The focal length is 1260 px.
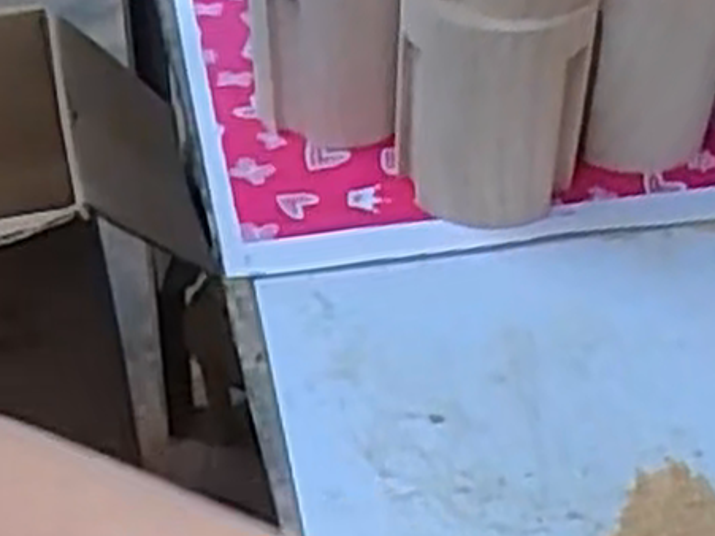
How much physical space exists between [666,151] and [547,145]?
7.5 cm

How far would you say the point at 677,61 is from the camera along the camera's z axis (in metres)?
0.56

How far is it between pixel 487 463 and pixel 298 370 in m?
0.08

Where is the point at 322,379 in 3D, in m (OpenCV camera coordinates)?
(-0.014, 0.043, 0.489)

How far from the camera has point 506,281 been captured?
1.756 ft

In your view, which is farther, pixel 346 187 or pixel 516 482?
pixel 346 187

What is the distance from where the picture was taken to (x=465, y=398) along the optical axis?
0.48 m

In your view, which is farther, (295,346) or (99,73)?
(99,73)

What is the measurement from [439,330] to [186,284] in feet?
2.51

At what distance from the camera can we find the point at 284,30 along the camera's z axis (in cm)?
57.4

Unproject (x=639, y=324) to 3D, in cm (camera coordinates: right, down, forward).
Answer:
(11.4, 2.2, 52.1)

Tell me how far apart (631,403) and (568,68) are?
0.14m

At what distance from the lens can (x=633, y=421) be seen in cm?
48.3

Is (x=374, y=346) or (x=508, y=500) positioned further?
(x=374, y=346)

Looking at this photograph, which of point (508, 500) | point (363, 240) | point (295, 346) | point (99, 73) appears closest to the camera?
point (508, 500)

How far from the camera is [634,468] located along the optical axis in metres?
0.47

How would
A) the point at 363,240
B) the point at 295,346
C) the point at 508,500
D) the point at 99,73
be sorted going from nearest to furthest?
the point at 508,500 → the point at 295,346 → the point at 363,240 → the point at 99,73

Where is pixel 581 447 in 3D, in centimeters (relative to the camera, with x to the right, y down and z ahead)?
(8.1, 6.5, 47.2)

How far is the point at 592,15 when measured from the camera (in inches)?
20.27

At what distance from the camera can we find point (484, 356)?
1.638 ft

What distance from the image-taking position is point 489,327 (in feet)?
1.68

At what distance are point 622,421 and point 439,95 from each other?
153 millimetres

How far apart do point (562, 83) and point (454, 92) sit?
4.5cm
